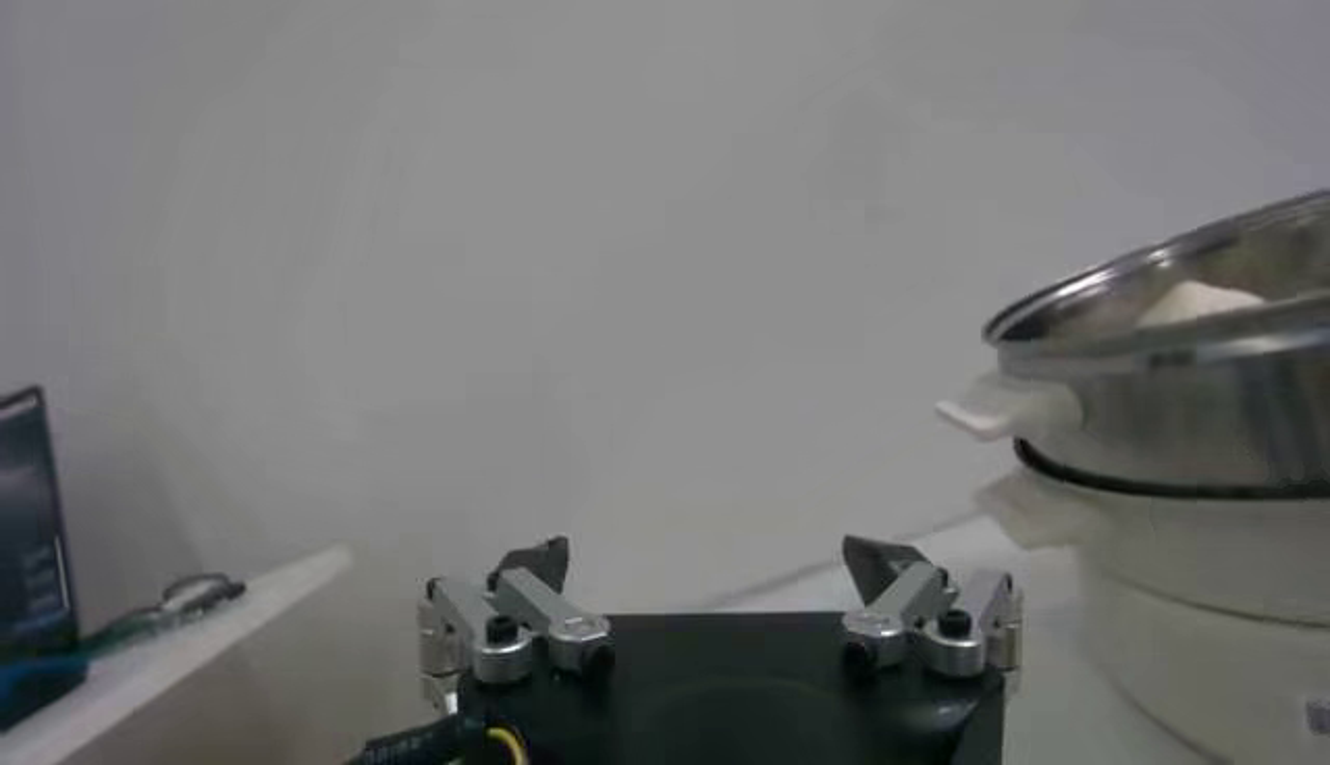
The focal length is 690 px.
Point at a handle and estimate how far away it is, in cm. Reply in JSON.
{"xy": [1008, 408], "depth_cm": 33.0}
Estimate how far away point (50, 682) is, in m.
0.44
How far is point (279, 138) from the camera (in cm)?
66.6
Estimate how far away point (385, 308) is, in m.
0.69
